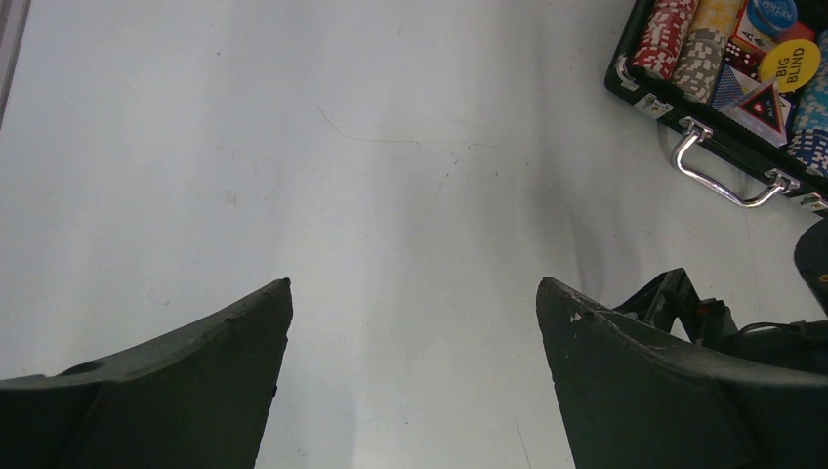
I need the distance from the fingertips to the silver handle. I need it in millimetres. Roughly is fine.
=> roughly 385mm
